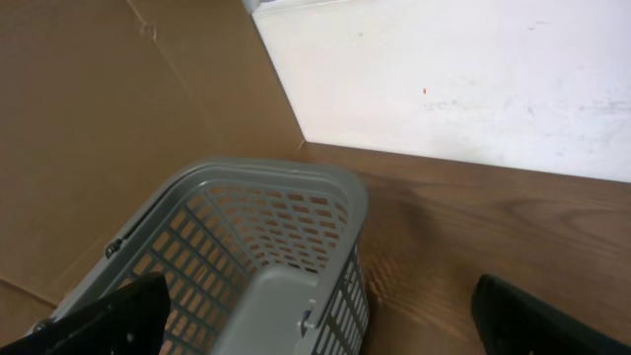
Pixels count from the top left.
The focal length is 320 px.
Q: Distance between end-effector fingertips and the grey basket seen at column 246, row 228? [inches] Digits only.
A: 17.6
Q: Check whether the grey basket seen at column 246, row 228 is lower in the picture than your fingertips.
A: no
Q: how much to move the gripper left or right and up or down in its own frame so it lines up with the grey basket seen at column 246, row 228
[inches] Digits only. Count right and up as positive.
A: (-4.5, -9.1)
